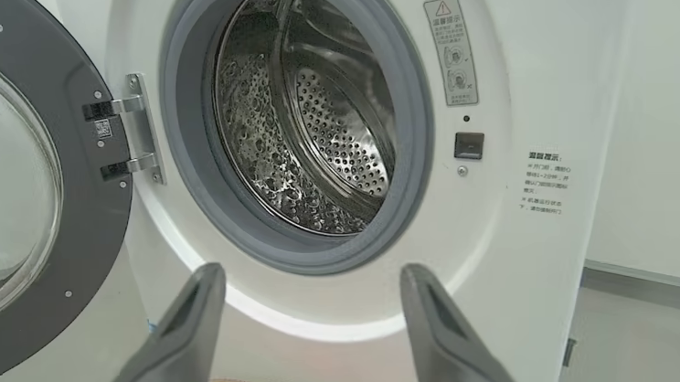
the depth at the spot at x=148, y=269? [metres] 0.593 m
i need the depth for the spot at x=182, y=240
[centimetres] 56.8 cm
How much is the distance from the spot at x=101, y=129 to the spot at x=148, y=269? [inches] 8.0 in
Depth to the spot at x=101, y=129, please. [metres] 0.496 m
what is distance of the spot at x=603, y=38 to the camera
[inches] 11.9 in
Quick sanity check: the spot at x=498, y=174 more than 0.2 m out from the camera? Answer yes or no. yes
